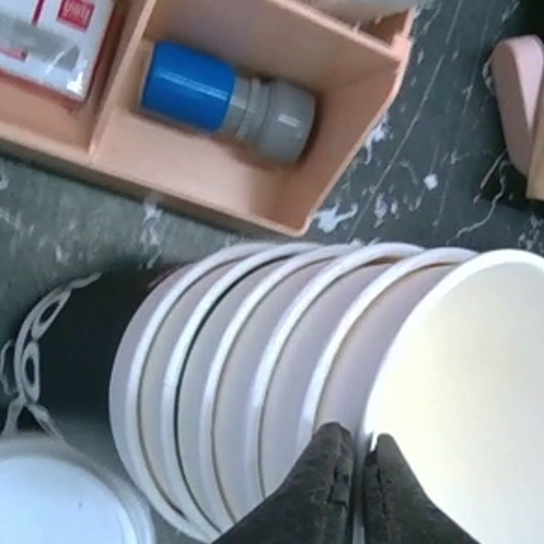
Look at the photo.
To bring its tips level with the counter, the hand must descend 0.201 m.
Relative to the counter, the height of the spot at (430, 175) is 0.000 m.
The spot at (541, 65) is 0.023 m above the counter.
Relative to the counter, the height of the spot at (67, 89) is 0.041 m.
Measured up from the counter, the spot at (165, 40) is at 0.021 m.
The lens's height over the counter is 0.333 m.
